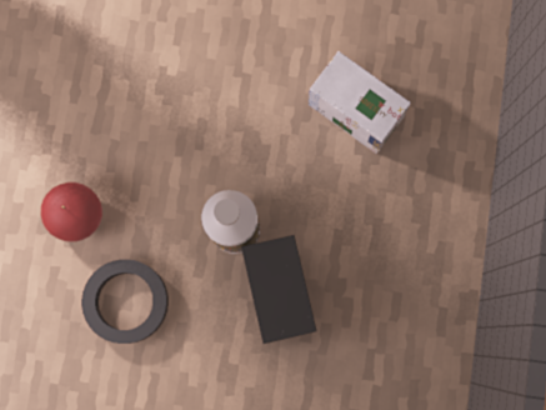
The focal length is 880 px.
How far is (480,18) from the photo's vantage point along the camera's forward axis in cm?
124.3

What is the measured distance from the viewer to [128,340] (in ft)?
3.814

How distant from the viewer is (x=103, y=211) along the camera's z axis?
3.981ft

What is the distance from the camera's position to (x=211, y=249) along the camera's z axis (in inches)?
47.34

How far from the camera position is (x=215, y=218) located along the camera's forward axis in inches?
41.03

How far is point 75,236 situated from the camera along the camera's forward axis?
3.793 feet

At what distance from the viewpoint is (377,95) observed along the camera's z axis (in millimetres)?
1149

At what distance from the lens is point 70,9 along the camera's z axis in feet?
4.125

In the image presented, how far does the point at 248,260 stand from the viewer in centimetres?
111.7
